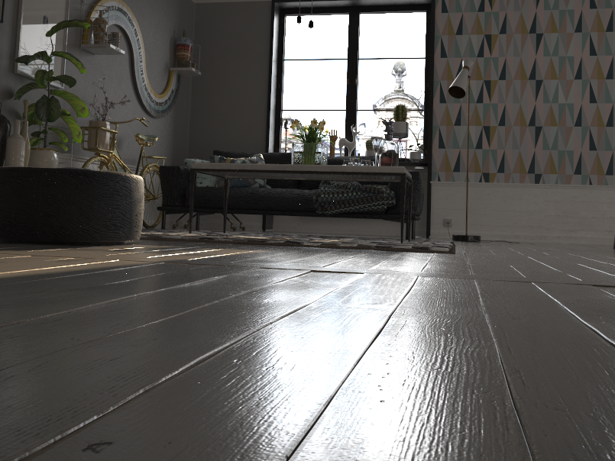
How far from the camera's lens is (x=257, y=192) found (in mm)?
5830

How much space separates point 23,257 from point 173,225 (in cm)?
515

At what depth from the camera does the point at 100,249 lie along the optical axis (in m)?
2.73

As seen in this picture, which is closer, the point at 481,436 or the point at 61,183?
the point at 481,436

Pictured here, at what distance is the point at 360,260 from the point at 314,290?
3.81 ft

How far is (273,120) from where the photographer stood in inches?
299

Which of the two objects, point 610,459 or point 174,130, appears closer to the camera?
point 610,459

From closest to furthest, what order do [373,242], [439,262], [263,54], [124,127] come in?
[439,262] → [373,242] → [124,127] → [263,54]

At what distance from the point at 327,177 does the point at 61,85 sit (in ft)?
7.22

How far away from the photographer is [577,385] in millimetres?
696

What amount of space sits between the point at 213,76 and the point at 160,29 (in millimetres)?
978

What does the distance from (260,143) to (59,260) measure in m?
5.56

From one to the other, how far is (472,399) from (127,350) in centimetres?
37

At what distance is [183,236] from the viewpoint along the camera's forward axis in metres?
3.99

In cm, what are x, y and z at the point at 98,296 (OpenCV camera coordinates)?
(-37, 12, 123)

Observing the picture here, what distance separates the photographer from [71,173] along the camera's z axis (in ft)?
9.70

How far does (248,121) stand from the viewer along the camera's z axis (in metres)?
7.56

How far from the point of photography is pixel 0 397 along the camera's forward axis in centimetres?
56

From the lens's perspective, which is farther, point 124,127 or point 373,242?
point 124,127

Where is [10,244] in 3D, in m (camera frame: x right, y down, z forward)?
(-1.24, 0.06, 2.84)

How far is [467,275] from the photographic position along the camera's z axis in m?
2.08

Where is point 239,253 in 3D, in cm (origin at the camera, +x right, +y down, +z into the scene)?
(-29, 9, 288)

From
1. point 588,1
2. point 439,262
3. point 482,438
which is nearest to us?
point 482,438
